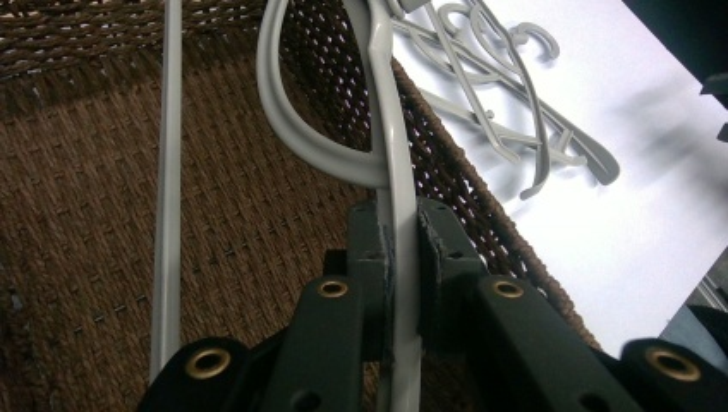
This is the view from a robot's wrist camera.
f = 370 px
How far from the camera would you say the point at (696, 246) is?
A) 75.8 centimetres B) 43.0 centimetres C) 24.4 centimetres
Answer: B
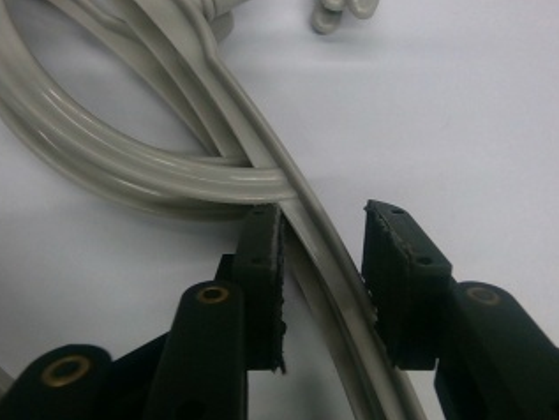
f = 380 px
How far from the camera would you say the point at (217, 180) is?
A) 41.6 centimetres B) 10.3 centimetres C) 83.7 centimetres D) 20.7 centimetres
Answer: B
